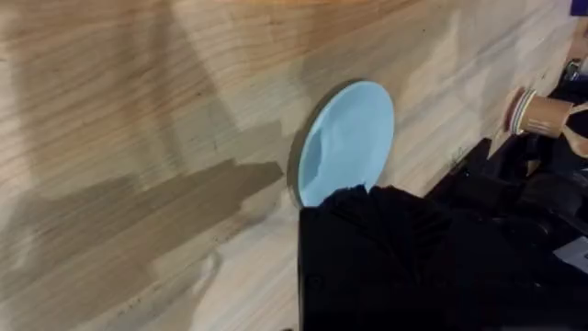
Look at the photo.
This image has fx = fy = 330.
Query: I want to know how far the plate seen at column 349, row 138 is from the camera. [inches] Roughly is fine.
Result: 10
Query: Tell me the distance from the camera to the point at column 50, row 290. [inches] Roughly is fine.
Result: 6
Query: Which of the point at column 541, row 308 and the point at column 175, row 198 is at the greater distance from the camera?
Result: point at column 175, row 198
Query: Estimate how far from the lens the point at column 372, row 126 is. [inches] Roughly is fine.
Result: 11
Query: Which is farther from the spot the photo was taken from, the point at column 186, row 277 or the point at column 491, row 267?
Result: point at column 186, row 277
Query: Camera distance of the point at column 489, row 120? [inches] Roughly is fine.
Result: 20
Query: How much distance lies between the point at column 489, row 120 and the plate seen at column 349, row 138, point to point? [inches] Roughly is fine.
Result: 14
